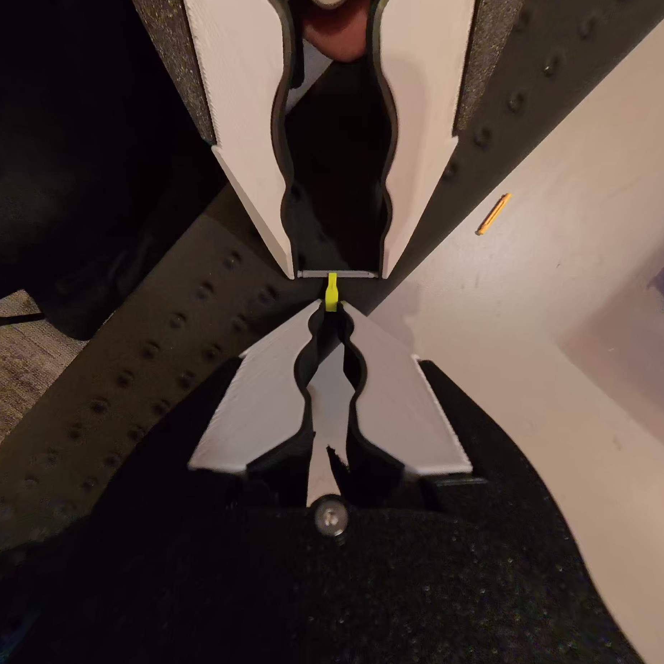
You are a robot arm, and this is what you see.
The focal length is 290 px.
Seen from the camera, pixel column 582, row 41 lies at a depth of 13.5 cm.
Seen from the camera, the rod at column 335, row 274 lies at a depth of 14.6 cm.
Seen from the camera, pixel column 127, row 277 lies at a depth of 25.6 cm.
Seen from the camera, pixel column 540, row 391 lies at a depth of 19.0 cm.
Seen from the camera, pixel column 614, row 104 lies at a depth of 15.9 cm.
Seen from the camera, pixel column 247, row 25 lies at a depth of 7.7 cm.
